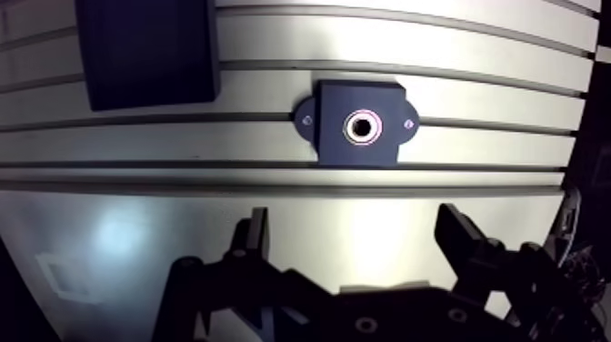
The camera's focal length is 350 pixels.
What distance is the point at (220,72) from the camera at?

11.8 inches

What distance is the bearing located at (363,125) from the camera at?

12.1 inches

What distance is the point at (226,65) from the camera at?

12.0 inches

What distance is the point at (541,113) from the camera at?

12.4 inches

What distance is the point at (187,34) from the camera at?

10.9 inches

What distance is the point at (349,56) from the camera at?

11.6 inches

